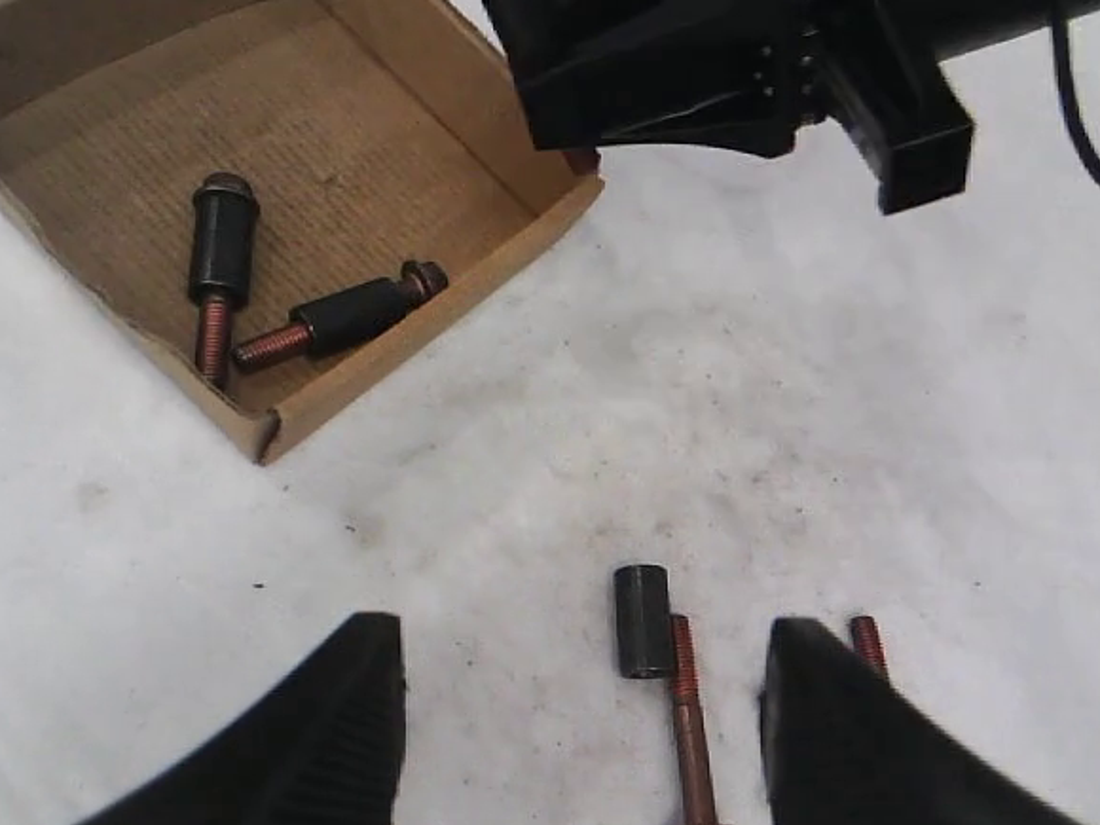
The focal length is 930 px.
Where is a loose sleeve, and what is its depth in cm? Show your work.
Position in the image: (641, 621)
Opposite edges: (638, 566), (648, 680)
Size in pixels = √((648 - 638)² + (680 - 566)²) = 114 px
Physical size ≈ 3.5 cm
Depth = focal length · physical size / size in pixels = 930 · 3.5 / 114 = 28.6 cm
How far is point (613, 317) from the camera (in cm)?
36.0
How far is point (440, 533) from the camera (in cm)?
29.8
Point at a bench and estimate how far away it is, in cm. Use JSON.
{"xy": [951, 418], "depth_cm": 40.3}
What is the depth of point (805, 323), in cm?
39.6
